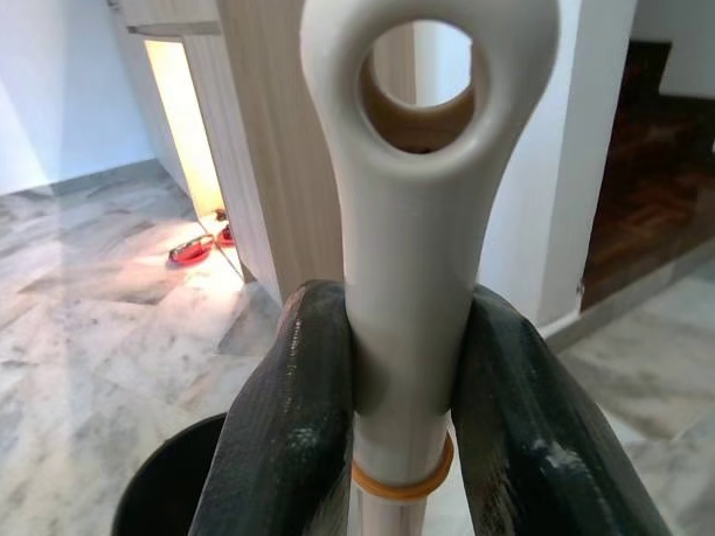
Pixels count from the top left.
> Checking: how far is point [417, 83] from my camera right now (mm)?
The distance between the lens and point [417, 83] is 1128 mm.
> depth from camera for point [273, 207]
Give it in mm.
From the viewpoint of this photo, point [273, 207] is 1081 mm away.
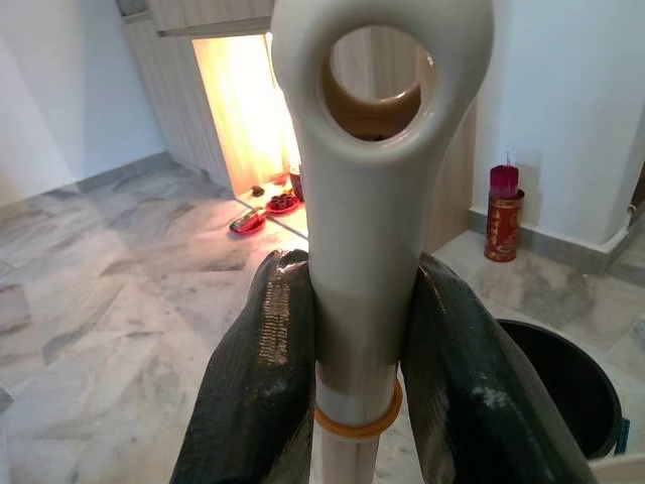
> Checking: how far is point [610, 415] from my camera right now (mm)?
The distance between the lens and point [610, 415] is 599 mm.
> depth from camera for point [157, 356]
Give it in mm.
From the viewpoint of this photo, point [157, 356] is 1159 mm away.
